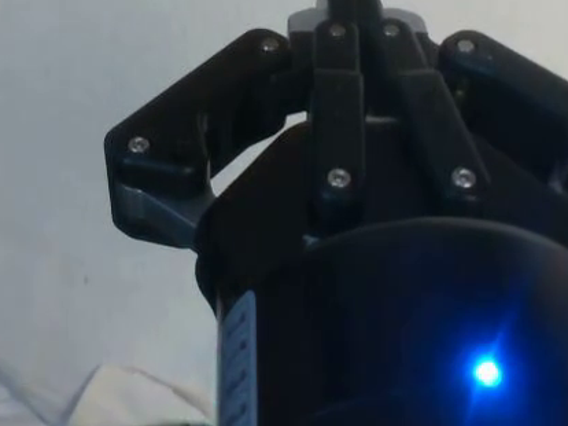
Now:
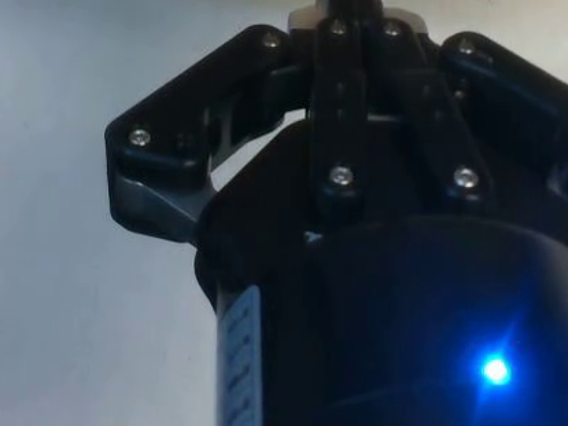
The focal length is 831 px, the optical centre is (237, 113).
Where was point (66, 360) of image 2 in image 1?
out of view
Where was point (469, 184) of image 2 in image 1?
moved
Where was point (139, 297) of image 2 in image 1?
out of view
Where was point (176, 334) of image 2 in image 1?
out of view
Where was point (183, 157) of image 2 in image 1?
moved
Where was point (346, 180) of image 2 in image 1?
moved
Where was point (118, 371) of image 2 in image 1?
out of view
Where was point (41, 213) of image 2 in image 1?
out of view
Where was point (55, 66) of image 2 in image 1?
out of view
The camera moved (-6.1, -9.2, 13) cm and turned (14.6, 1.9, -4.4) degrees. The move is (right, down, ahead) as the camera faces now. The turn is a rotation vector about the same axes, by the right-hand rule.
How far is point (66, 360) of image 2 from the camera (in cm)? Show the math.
Match in image 1: out of view, so can't triangulate
Depth by eye ≈ 47.5 cm
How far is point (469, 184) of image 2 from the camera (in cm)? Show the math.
Match in image 1: it moved, so can't triangulate
Depth by eye ≈ 13.9 cm
